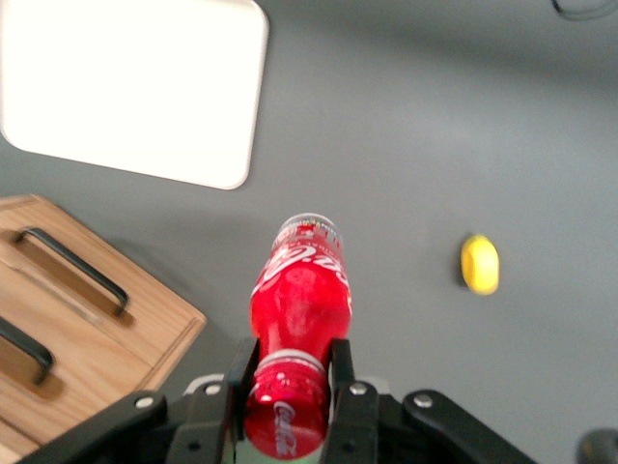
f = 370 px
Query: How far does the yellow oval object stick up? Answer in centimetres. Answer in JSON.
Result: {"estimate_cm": 5.0}
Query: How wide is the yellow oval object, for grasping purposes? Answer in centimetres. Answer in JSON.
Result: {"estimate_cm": 5.3}
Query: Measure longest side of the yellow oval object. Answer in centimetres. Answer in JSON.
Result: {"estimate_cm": 9.1}
